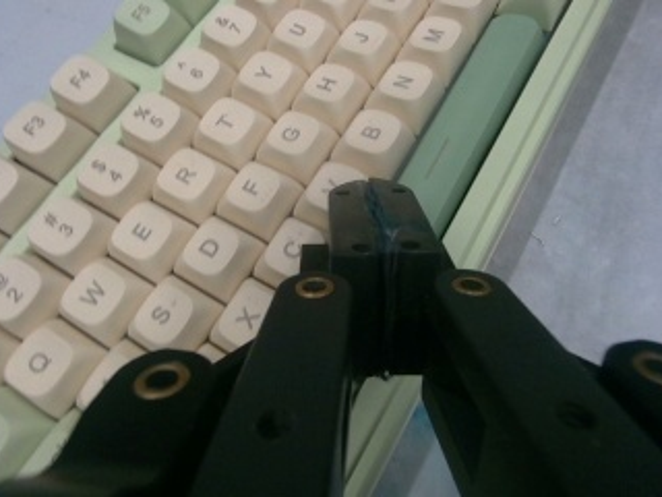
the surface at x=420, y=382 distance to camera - 98 millimetres.
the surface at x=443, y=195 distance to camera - 111 millimetres.
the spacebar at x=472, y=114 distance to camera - 118 millimetres.
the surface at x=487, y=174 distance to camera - 116 millimetres.
